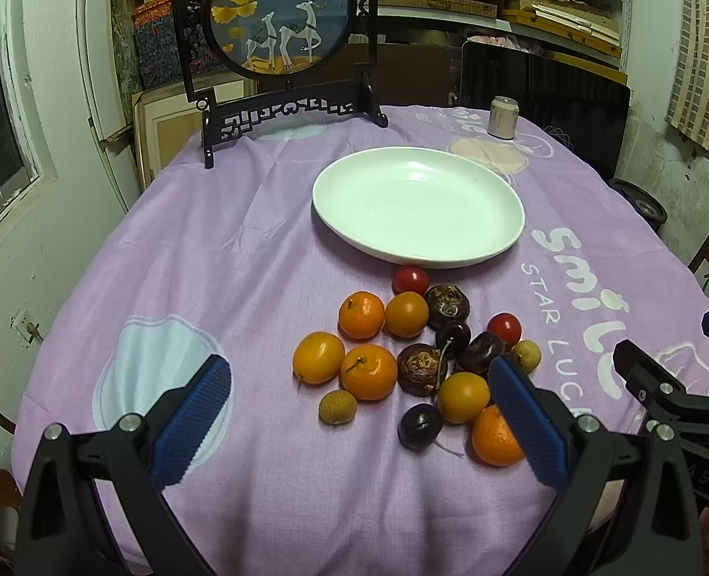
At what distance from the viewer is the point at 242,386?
22.6 centimetres

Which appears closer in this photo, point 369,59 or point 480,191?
point 480,191

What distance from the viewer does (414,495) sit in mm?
170

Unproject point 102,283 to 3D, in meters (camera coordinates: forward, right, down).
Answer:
(0.300, -0.310, 0.001)

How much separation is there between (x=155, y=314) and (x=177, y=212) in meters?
0.20

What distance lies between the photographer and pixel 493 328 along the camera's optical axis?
24.1cm

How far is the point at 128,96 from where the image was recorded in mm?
1028

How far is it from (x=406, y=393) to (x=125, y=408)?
0.23 meters

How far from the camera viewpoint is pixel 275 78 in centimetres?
51.0

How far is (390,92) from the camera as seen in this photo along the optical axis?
3.741 feet

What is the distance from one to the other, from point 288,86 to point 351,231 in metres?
0.41

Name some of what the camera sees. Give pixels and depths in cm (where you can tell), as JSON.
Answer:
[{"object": "empty white plate", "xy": [488, 243]}, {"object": "black stand", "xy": [281, 15], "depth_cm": 41.7}, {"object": "small can", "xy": [503, 116], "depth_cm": 55.5}, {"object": "dark screen", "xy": [545, 103], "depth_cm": 105.3}]

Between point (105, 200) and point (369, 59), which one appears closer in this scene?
point (369, 59)

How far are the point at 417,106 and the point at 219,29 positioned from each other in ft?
1.77

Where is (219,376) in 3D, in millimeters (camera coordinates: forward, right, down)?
(104, -48, 32)

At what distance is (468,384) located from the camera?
197 millimetres

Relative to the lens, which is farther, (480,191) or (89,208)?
(89,208)

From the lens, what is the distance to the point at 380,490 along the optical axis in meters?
0.17
